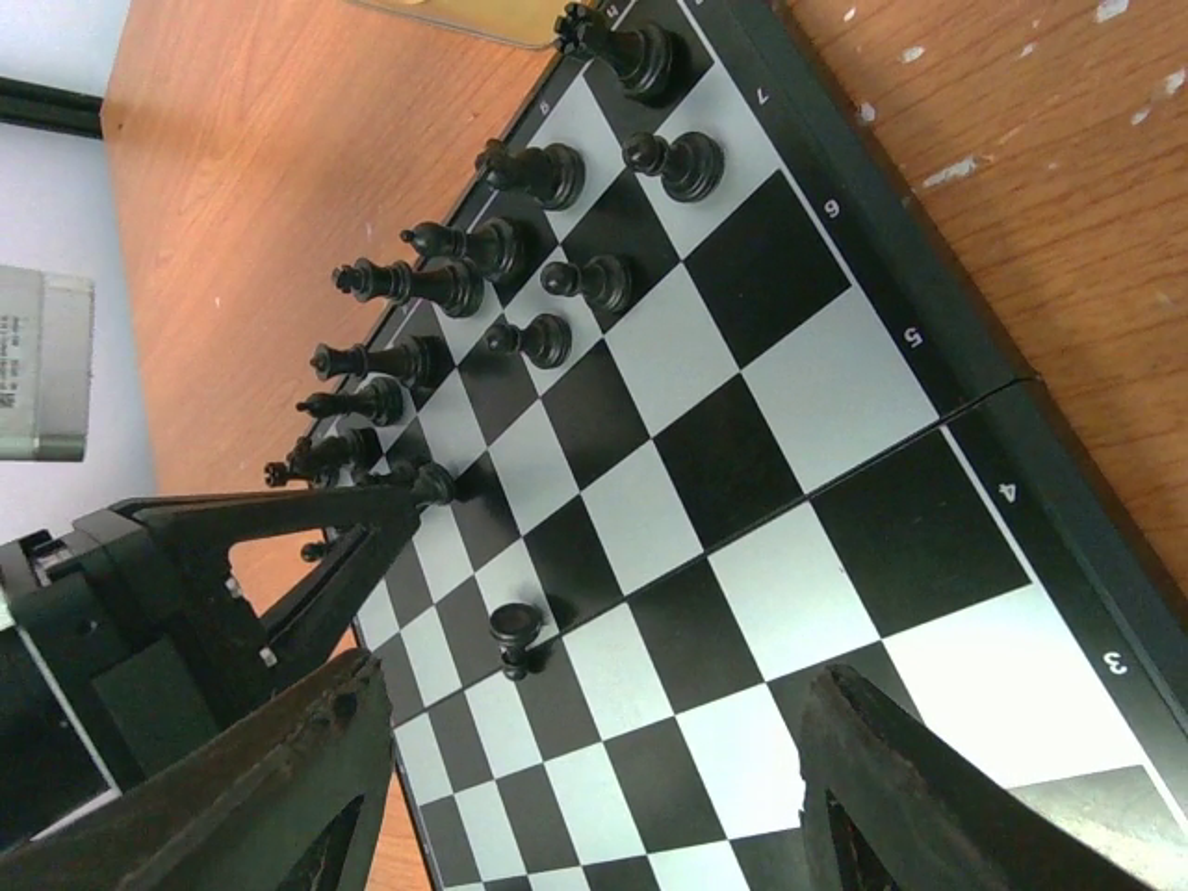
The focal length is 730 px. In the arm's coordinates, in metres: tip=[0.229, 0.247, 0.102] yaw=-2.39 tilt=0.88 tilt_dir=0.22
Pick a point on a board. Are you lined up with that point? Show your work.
Board: pixel (789, 468)
Going straight down, the gripper lands at: (874, 577)
Error right in the picture ≈ -0.019 m
Error up in the picture ≈ 0.021 m
Picture right, in the arm's axes = (cos(yaw), sin(yaw)) = (cos(-2.39), sin(-2.39)) = (-0.731, -0.683)
Picture up, in the arm's axes = (-sin(yaw), cos(yaw)) = (0.683, -0.731)
Move = error right * picture right + error up * picture up = -0.019 * (-0.731, -0.683) + 0.021 * (0.683, -0.731) = (0.028, -0.002) m
New position = tip + move = (0.229, 0.247) + (0.028, -0.002) = (0.257, 0.245) m
Length of the move = sqrt(0.028^2 + (-0.002)^2) = 0.028 m
Lined up (within 0.02 m)? 0.028 >= 0.02, so no
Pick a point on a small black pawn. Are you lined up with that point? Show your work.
Small black pawn: pixel (691, 162)
Going straight down, the gripper lands at: (874, 577)
Error right in the picture ≈ -0.039 m
Error up in the picture ≈ 0.089 m
Picture right, in the arm's axes = (cos(yaw), sin(yaw)) = (cos(-2.39), sin(-2.39)) = (-0.731, -0.683)
Picture up, in the arm's axes = (-sin(yaw), cos(yaw)) = (0.683, -0.731)
Move = error right * picture right + error up * picture up = -0.039 * (-0.731, -0.683) + 0.089 * (0.683, -0.731) = (0.089, -0.038) m
New position = tip + move = (0.229, 0.247) + (0.089, -0.038) = (0.318, 0.209) m
Length of the move = sqrt(0.089^2 + (-0.038)^2) = 0.097 m
Lined up (within 0.02 m)? 0.097 >= 0.02, so no
